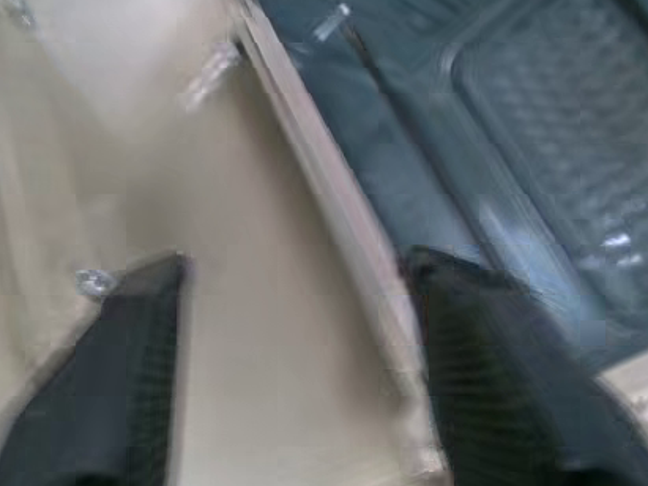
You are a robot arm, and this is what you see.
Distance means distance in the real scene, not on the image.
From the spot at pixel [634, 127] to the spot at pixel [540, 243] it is 8.3 centimeters.
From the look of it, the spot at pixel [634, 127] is 35.3 centimeters from the camera.
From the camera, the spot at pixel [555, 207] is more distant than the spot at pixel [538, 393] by 32.2 centimeters.
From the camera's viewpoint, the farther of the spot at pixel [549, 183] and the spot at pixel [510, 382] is the spot at pixel [549, 183].
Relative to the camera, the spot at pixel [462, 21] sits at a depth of 39.9 centimeters.
